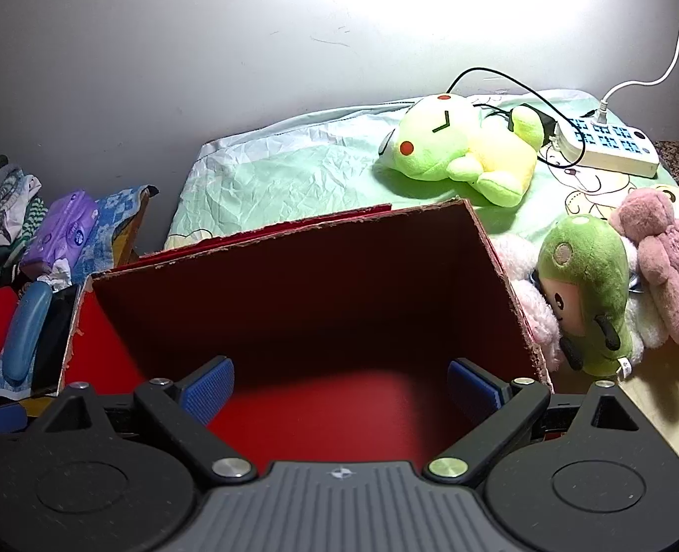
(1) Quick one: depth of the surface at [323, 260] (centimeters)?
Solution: 26.1 cm
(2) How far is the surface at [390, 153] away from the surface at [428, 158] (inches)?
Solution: 2.0 in
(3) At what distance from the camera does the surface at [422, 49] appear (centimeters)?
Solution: 51.4 cm
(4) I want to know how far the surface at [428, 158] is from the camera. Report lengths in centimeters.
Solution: 39.7 cm
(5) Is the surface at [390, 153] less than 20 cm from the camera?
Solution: no
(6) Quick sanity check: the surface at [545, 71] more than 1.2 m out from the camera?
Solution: no
